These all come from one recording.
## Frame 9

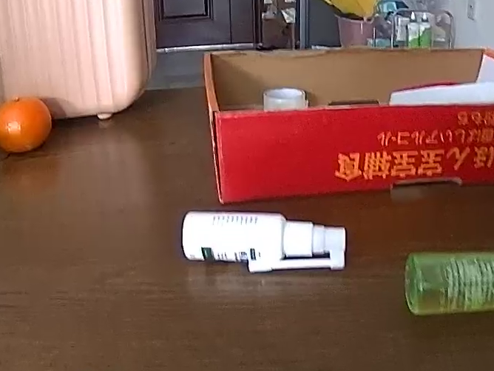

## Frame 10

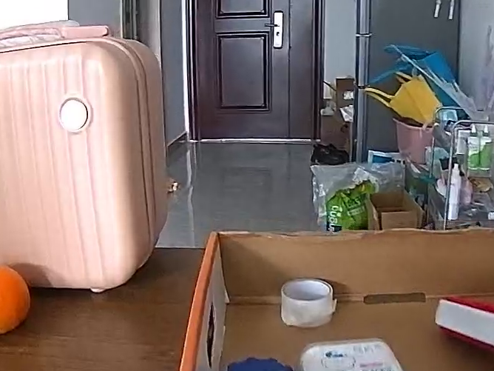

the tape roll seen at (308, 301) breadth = 47mm.
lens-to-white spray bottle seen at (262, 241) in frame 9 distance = 324mm.
